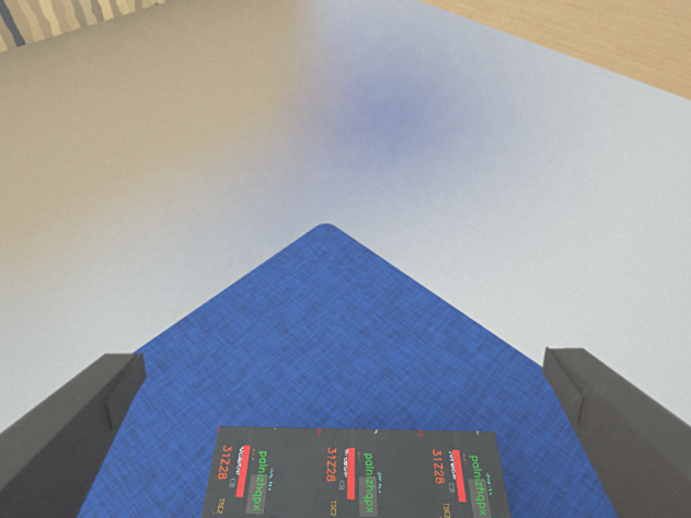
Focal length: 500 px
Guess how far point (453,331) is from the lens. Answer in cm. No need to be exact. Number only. 45
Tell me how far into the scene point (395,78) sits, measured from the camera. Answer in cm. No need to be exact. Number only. 76
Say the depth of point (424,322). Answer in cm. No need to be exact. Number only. 46
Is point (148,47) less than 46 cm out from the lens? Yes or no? no
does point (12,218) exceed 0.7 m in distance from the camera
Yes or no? no
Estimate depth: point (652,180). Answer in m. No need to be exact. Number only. 0.60
